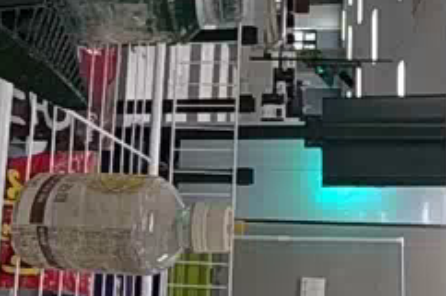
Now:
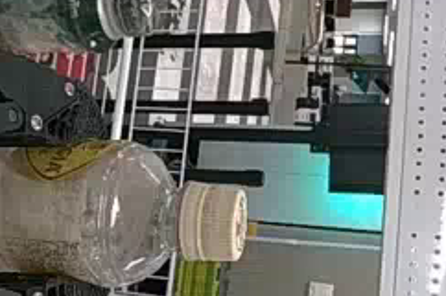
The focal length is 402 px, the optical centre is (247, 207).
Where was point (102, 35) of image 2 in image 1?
[193, 22]
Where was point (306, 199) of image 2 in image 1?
[298, 194]
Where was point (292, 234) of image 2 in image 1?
[282, 230]
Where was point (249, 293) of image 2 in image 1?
[241, 292]
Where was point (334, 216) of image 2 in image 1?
[325, 209]
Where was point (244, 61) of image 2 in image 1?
[211, 59]
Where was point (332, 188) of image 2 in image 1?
[326, 182]
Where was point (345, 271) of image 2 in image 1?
[338, 264]
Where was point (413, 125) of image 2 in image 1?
out of view
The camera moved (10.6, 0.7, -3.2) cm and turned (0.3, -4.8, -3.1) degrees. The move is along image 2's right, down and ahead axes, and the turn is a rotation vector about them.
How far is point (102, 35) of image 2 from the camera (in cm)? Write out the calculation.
Same point in image 1: (193, 22)
Lens distortion: small
Without the rotation = (193, 22) rotated by (-0.3, 4.8, 3.1) degrees = (237, 24)
Parallax in x = 237 - 102 = 135 px
Pixels from centre = 237 - 247 = -10 px
Depth = (focal length * move right - pixels from centre * move ahead) / parallax = (402 * 10.6 - (-10) * (-3.2)) / 135 = (4261.2 - 32) / 135 = 4229.2 / 135 = 31.3 cm
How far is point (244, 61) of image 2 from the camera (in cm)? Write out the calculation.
Same point in image 1: (211, 59)
Lens distortion: small
Without the rotation = (211, 59) rotated by (-0.3, 4.8, 3.1) degrees = (253, 61)
Parallax in x = 253 - 244 = 9 px, too small to triangulate
Estimated depth ~ 462.2 cm
